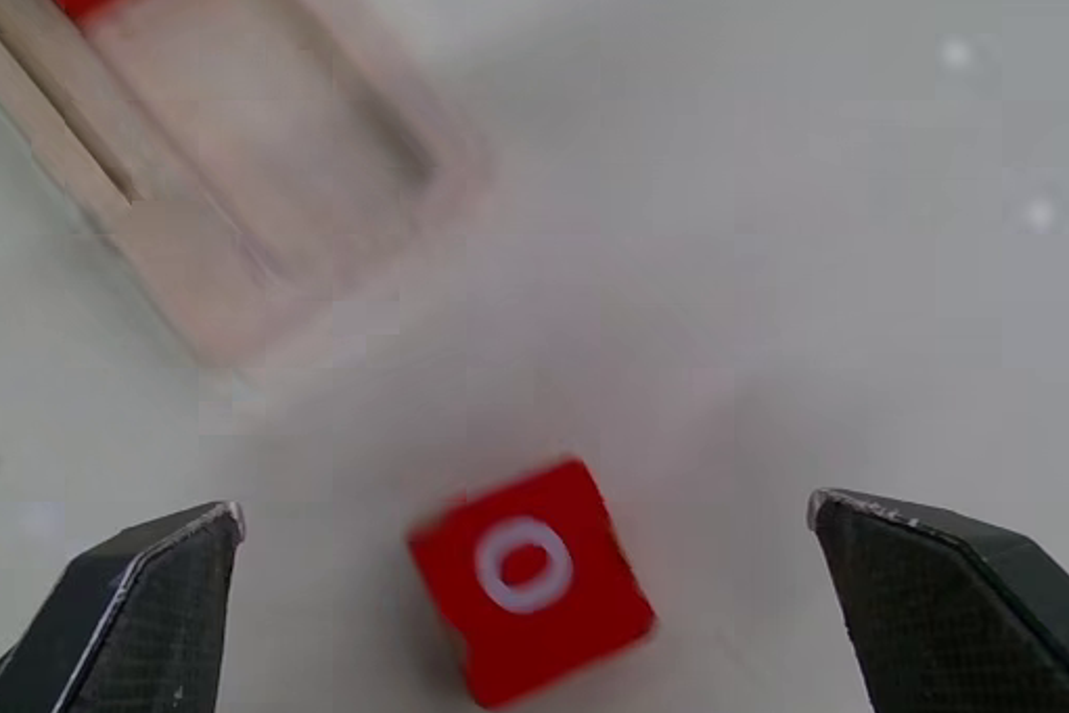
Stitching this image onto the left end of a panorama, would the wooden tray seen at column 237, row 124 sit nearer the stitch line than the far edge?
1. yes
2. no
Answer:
2. no
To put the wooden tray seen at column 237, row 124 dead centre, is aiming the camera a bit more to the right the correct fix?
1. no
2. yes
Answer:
1. no
